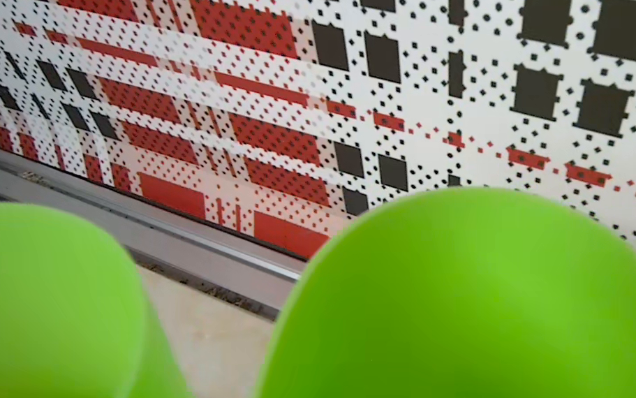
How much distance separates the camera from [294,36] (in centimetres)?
26.8

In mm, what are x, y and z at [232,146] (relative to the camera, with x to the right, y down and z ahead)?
(-53, -33, 357)

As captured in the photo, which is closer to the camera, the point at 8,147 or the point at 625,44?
the point at 625,44

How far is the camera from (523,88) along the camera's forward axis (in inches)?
7.89

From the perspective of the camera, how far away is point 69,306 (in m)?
0.13

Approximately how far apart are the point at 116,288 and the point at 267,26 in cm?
19.2

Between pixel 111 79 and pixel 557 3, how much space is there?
31.7cm

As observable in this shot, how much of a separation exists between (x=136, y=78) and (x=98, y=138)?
0.335 ft

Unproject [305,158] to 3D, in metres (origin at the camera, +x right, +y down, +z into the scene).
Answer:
(-0.004, -0.024, 0.320)

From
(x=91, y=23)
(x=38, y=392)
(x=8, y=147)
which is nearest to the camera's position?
(x=38, y=392)

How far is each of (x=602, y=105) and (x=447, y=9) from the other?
7.9 cm

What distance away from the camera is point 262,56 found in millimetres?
290

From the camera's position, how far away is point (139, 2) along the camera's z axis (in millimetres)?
324

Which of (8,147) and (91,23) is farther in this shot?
(8,147)

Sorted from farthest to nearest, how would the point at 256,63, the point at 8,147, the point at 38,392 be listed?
the point at 8,147, the point at 256,63, the point at 38,392

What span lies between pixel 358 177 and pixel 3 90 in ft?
1.12

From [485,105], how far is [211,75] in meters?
0.18

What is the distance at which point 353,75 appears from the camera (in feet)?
0.85

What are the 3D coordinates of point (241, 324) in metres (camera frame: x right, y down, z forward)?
(-0.043, 0.073, 0.313)

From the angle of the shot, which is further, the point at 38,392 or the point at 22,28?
the point at 22,28

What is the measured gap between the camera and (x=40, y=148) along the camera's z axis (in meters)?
0.51

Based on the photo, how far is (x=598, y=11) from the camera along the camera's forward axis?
0.534 feet

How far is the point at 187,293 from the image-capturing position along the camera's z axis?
1.115ft
